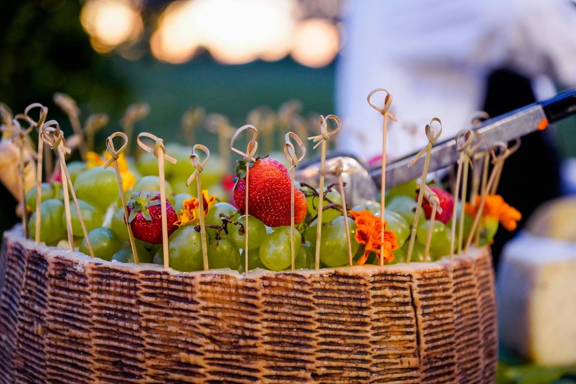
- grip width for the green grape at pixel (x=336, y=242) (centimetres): 1.9
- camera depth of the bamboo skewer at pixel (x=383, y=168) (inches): 16.5
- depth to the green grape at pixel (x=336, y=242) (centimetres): 41.9
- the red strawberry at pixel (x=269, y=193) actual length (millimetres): 42
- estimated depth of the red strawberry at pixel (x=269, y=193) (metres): 0.410
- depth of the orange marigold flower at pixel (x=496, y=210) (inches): 19.2
